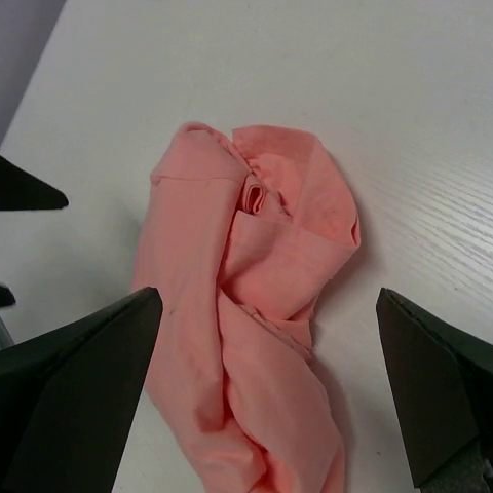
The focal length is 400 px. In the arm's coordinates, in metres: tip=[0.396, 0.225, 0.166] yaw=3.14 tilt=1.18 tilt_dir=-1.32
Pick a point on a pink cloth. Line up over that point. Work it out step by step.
Pink cloth: at (250, 226)
Spot straight below the gripper: (391, 319)
Error right in the image ≈ -0.080 m
Error up in the image ≈ 0.064 m
Image right, in the arm's axes = (cos(yaw), sin(yaw)) = (cos(3.14), sin(3.14)) = (-1.000, 0.002)
Image up, in the arm's axes = (-sin(yaw), cos(yaw)) = (-0.002, -1.000)
Move = error right × image right + error up × image up = -0.080 × (-1.000, 0.002) + 0.064 × (-0.002, -1.000) = (0.080, -0.064) m
New position = tip + move = (0.396, 0.225) + (0.080, -0.064) = (0.476, 0.161) m
Distance to move = √(0.080² + (-0.064)²) = 0.102 m
Already lined up (within 0.02 m)? 0.102 ≥ 0.02, so no
